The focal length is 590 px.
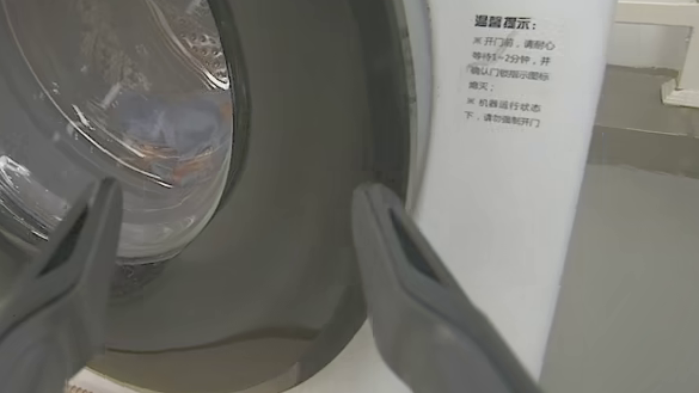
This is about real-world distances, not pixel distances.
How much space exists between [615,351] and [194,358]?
52.7cm

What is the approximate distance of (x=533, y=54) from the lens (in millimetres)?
231

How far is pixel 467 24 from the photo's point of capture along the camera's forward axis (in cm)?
23.2

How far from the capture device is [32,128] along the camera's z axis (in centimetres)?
40.5

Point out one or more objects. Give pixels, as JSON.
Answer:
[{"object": "clothes", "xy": [172, 134]}]

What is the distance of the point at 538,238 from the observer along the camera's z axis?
0.903ft

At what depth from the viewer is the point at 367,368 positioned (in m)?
0.358

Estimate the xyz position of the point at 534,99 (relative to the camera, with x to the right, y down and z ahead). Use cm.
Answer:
(7.0, -3.8, 24.2)

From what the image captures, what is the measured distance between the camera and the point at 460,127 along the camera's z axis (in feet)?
0.845

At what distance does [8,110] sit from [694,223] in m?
0.876

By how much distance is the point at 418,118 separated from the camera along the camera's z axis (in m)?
0.237

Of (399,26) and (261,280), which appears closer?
(399,26)

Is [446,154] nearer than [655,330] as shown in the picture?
Yes

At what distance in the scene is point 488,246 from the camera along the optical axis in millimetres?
286

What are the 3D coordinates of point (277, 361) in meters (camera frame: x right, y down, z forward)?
(-0.037, 0.082, 0.309)

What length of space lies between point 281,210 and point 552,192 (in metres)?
0.110

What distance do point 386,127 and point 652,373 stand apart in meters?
0.583

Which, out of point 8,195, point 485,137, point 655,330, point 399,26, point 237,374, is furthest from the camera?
point 655,330
